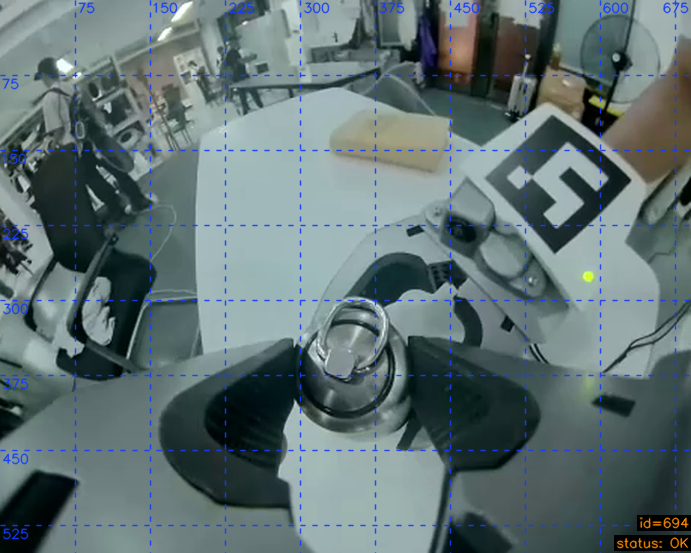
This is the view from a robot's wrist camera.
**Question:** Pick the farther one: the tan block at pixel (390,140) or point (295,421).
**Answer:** tan block at pixel (390,140)

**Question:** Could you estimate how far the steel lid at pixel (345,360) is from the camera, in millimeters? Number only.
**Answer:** 90

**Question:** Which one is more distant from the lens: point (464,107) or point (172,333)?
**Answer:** point (464,107)

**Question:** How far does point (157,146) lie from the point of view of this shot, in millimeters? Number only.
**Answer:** 2711

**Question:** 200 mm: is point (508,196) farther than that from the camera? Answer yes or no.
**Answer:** No.

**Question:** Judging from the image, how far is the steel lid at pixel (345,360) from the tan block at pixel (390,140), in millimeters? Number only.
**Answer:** 497

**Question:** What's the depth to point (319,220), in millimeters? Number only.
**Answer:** 398

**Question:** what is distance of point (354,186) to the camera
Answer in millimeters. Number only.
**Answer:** 438

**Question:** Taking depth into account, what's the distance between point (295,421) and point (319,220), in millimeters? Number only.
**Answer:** 308

